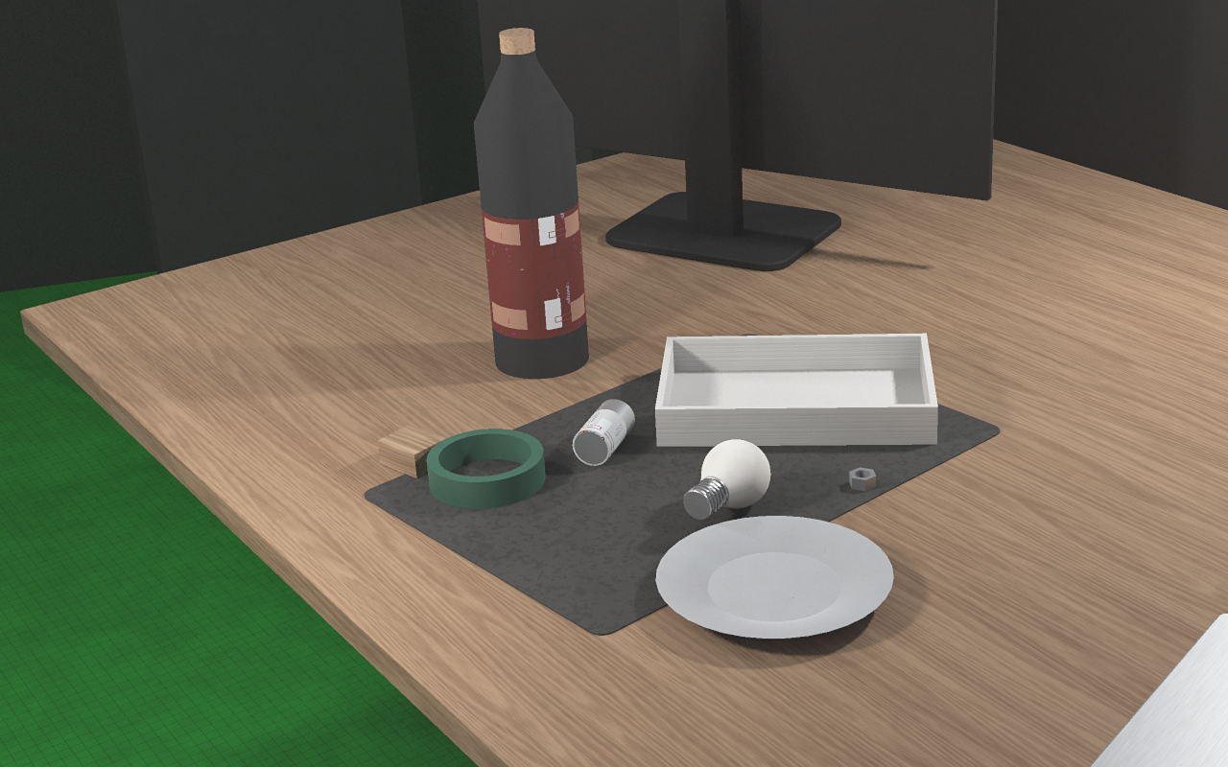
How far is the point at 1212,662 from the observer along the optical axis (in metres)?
1.190

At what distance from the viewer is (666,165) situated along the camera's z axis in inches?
87.46

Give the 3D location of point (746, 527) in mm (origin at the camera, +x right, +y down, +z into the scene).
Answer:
(100, 109, 1380)

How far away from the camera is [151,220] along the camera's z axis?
10.027ft

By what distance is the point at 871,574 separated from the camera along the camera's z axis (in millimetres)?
1310

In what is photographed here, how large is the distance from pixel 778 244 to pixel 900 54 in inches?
9.62

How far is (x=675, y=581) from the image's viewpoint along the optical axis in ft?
4.319

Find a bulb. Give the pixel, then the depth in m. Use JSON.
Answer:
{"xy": [729, 479], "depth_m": 1.398}

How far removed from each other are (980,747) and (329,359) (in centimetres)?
82.3

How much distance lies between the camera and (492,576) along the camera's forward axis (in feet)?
4.470

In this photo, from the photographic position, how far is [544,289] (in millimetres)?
1642

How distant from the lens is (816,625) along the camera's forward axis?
1.253 m

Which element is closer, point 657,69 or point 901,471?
point 901,471

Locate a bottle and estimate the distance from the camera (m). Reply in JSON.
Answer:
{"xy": [531, 218], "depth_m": 1.612}

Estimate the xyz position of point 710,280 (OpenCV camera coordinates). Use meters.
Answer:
(0.099, -0.105, 1.874)

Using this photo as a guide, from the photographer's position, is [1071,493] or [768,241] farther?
[768,241]

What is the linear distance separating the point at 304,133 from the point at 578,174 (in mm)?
1073

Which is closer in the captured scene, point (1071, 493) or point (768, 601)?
point (768, 601)

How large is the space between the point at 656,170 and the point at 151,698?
3.305ft
